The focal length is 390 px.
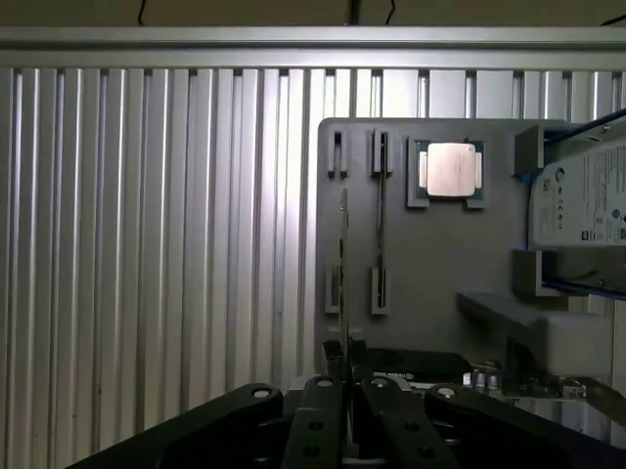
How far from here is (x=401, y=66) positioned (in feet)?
1.07

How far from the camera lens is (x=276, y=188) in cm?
33.1

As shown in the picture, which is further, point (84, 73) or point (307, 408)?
point (84, 73)

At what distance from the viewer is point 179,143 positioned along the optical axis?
0.33 metres

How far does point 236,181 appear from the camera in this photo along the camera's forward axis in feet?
1.10

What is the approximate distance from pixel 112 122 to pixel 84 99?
0.112 ft

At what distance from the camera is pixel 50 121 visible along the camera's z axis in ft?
1.12

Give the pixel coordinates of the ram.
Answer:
(344, 263)

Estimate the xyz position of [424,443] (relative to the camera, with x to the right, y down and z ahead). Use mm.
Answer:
(23, 41, 77)

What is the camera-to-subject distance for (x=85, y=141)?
0.34 m

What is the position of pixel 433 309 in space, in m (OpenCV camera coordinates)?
(0.100, 0.058, 0.315)

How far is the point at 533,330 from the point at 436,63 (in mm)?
236

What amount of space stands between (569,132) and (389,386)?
0.800ft

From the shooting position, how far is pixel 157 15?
1.19 meters

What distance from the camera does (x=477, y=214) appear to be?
313 mm

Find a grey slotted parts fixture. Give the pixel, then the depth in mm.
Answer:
[429, 255], 315 mm

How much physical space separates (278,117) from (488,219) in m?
0.20

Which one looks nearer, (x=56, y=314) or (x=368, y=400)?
(x=368, y=400)

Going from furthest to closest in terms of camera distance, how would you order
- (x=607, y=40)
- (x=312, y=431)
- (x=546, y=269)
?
(x=607, y=40), (x=546, y=269), (x=312, y=431)
